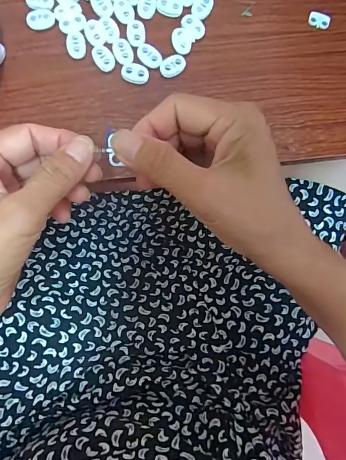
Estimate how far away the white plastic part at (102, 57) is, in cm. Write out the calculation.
Endpoints: (95, 46), (111, 71)
True size ≈ 2.5 cm
Size in the image = √((111 − 95)² + (71 − 46)²) = 30 px
Focal length ≈ 370 px
Depth = focal length × true size ÷ size in the image = 370 × 2.5 ÷ 30 = 30.8 cm
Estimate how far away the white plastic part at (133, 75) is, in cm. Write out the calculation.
Endpoints: (120, 73), (149, 73)
True size ≈ 2.4 cm
Size in the image = 149 − 120 = 29 px
Depth = focal length × true size ÷ size in the image = 370 × 2.4 ÷ 29 = 30.6 cm
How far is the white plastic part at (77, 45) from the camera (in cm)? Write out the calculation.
Endpoints: (76, 31), (76, 59)
True size ≈ 2.4 cm
Size in the image = 59 − 31 = 28 px
Depth = focal length × true size ÷ size in the image = 370 × 2.4 ÷ 28 = 31.7 cm
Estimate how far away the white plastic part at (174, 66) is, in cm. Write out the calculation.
Endpoints: (160, 73), (184, 59)
True size ≈ 2.4 cm
Size in the image = √((184 − 160)² + (73 − 59)²) = 28 px
Depth = focal length × true size ÷ size in the image = 370 × 2.4 ÷ 28 = 31.7 cm
